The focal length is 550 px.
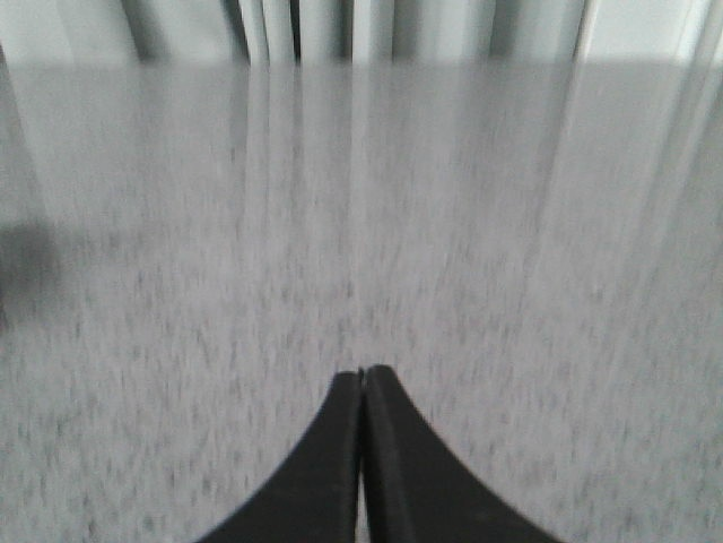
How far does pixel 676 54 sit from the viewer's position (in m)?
0.671

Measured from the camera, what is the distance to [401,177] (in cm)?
36.8

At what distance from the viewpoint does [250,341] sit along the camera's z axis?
0.224 m

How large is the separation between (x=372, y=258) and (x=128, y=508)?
156 mm

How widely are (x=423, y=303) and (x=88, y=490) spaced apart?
5.68 inches

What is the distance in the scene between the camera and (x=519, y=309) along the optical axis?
247 millimetres

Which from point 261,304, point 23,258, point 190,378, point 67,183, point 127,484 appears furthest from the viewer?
point 67,183

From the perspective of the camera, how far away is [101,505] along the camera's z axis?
0.162 metres

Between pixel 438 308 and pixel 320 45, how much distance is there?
1.572 ft

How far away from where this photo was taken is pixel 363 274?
26.7cm

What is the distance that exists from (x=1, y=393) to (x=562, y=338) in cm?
21.3

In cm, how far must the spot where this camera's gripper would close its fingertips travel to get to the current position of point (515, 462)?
8.4

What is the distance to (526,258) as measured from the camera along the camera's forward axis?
0.283 meters

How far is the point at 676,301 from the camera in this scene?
0.836ft

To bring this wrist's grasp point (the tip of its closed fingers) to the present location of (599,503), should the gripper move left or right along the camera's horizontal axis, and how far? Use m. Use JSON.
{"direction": "right", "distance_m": 0.069}

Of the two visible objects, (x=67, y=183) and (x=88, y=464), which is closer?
(x=88, y=464)

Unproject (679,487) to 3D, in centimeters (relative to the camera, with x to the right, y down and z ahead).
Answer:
(9.7, 7.0, 17.2)

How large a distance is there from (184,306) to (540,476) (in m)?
0.158

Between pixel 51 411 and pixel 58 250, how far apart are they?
11.4 centimetres

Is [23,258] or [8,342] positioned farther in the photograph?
[23,258]

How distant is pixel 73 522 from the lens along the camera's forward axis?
6.20 inches

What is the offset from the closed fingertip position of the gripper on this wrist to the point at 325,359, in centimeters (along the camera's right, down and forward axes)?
(-1.6, 0.7, 9.9)

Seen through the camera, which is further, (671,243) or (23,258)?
(671,243)

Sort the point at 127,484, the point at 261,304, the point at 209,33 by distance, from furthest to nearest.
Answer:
1. the point at 209,33
2. the point at 261,304
3. the point at 127,484

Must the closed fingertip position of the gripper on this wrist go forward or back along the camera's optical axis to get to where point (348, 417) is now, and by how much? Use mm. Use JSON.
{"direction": "back", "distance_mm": 26}

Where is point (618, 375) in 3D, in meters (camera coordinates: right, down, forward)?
(0.096, 0.044, 0.213)

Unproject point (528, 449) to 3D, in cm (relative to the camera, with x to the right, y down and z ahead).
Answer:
(5.3, 6.2, 18.3)
